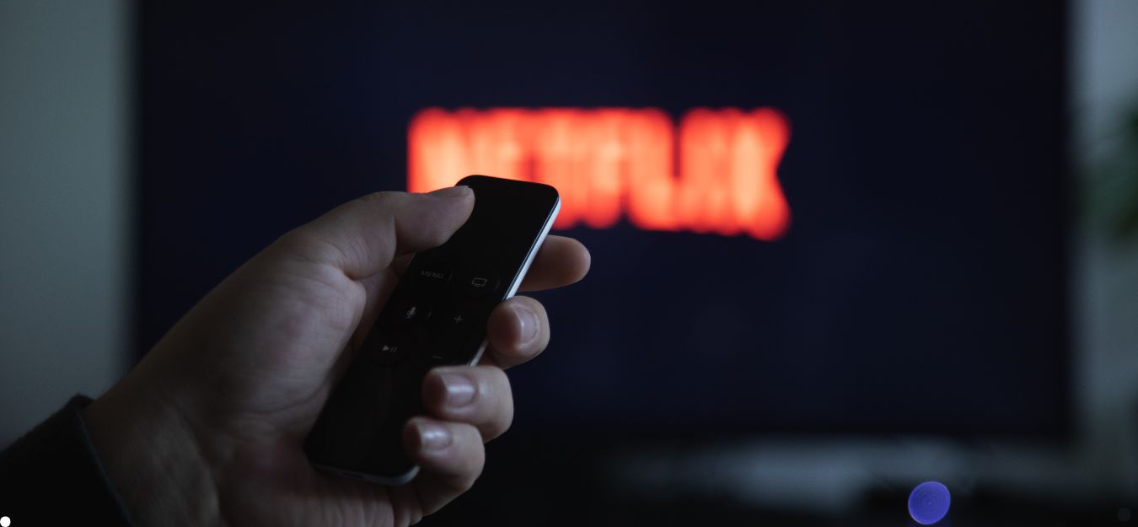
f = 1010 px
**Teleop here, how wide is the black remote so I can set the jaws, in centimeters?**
In reality, the black remote is 3.5 centimetres wide.

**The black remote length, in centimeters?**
The real-world length of the black remote comes to approximately 11.3 centimetres.

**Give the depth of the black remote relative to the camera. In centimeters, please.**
In camera coordinates, the black remote has a depth of 32.6 centimetres.

